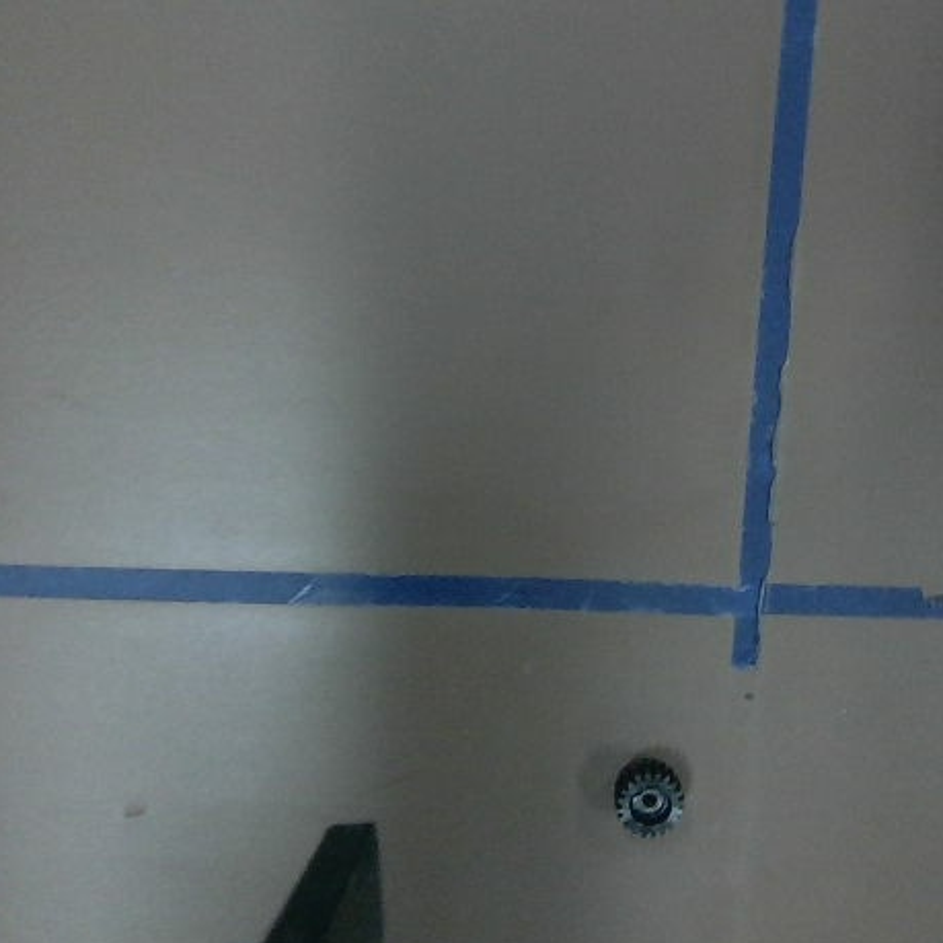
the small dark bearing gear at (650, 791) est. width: 2 centimetres
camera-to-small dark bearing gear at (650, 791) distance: 30 centimetres
